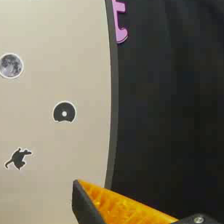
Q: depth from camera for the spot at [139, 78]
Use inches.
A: It's 45.4 inches away.
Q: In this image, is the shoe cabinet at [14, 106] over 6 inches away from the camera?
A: yes
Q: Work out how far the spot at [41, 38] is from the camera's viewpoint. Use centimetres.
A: I'd estimate 34.7 centimetres.
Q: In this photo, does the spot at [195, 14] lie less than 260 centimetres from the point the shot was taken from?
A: yes
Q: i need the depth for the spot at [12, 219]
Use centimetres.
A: The camera is 37.3 centimetres from the spot at [12, 219].
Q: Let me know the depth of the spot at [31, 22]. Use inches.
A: Depth: 13.2 inches.
